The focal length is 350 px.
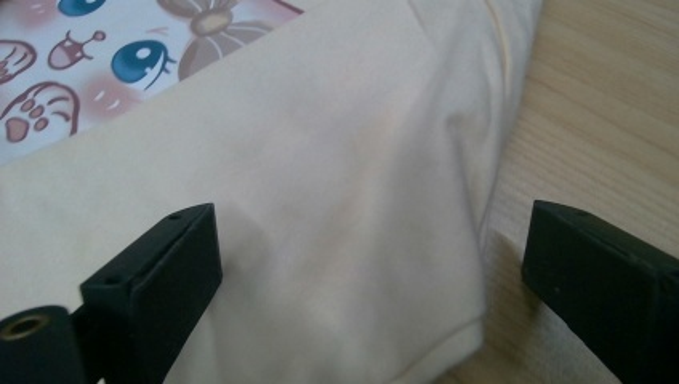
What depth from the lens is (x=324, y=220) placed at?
0.354 feet

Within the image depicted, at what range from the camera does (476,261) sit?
10.2cm

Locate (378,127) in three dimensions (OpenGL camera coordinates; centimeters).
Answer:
(1.4, 2.3, -12.1)

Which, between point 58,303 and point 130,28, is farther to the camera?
point 130,28

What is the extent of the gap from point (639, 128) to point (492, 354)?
9.3 centimetres

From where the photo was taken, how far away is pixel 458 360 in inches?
3.63

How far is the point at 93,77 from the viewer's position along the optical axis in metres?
0.133

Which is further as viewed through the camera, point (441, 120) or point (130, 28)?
point (130, 28)

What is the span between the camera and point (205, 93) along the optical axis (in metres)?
0.127

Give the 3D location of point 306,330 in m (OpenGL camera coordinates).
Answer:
(-0.009, -0.038, -0.095)

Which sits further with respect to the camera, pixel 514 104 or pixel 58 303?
pixel 514 104

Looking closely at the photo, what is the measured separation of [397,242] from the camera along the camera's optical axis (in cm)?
10.6

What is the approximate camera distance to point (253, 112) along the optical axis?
0.123 m

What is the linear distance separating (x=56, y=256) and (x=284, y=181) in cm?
7.1

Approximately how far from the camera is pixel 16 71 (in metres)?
0.136

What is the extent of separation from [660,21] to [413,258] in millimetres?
139

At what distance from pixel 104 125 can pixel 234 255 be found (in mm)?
70
